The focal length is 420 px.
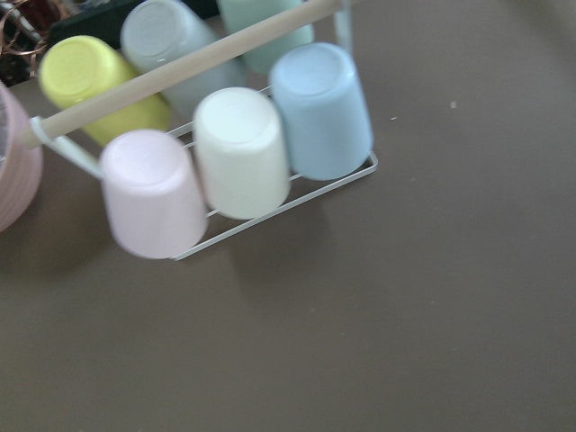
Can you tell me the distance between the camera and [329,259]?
0.401 metres

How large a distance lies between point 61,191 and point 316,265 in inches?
11.11

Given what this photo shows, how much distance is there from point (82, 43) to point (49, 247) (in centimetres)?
22.5

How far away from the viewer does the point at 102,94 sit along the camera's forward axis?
0.269m

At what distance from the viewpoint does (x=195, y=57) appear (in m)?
0.270

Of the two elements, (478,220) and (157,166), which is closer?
(157,166)

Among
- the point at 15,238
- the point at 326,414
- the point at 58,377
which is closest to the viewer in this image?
the point at 326,414

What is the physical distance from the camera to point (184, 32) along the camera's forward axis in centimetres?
30.4

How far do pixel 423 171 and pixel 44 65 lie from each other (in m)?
0.338

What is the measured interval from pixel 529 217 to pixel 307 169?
0.229 meters

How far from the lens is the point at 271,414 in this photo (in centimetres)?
36.7

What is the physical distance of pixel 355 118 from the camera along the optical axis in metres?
0.294

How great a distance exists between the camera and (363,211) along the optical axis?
412 mm

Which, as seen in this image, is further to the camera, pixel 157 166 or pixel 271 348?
pixel 271 348

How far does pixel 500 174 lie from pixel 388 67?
0.537 feet

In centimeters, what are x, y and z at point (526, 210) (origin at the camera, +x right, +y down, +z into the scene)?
(22.7, -0.8, 39.9)

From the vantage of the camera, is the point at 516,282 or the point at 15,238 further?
the point at 15,238

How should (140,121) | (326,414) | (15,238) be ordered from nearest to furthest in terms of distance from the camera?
(140,121) → (326,414) → (15,238)

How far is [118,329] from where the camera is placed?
0.399 m

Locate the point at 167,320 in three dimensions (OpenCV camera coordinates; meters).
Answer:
(-0.114, 0.097, 0.397)

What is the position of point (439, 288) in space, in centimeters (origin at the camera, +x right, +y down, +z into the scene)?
(13.9, 6.4, 38.5)

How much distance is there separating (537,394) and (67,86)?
0.442 meters

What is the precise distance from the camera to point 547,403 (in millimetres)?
350
